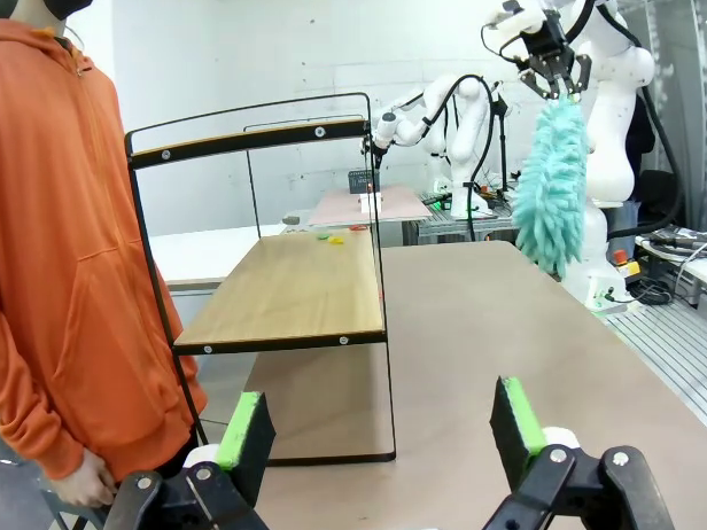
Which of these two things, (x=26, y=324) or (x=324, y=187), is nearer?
(x=26, y=324)

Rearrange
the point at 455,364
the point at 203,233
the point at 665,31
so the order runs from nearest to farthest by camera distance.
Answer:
the point at 455,364 → the point at 203,233 → the point at 665,31

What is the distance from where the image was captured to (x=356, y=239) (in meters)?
0.66

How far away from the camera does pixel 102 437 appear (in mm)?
461

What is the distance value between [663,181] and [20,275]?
3155 millimetres

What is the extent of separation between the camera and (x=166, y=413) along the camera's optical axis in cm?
57.8

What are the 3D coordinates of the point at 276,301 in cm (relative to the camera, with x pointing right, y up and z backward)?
(-8.4, -3.9, -44.6)

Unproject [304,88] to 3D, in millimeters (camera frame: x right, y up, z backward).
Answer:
(-427, 1557, -3437)

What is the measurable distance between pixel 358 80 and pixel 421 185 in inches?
42.83

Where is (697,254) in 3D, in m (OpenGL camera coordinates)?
(1.020, 0.036, -0.931)

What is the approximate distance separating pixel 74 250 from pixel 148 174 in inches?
74.47

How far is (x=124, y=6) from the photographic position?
5.390 feet

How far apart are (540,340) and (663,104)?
3741 mm

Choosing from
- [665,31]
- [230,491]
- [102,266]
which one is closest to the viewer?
[230,491]

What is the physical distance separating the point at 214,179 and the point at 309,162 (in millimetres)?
935

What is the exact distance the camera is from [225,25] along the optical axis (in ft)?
10.53

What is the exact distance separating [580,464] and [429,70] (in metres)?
3.84

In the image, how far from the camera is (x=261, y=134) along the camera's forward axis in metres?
0.31

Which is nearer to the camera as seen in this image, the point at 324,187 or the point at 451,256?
the point at 451,256

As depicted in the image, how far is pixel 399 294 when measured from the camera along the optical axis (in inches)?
33.31

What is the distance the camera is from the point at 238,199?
3.54 metres

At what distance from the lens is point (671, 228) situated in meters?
1.15

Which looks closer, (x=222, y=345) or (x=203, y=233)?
(x=222, y=345)
